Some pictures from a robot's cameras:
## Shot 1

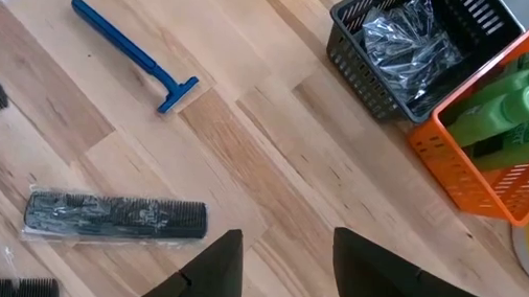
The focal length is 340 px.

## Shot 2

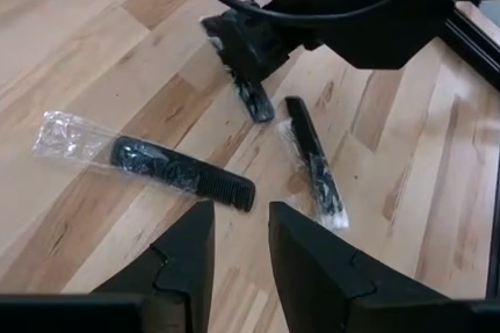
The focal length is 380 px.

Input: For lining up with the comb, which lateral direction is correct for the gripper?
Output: Left.
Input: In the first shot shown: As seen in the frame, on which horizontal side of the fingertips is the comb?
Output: Left.
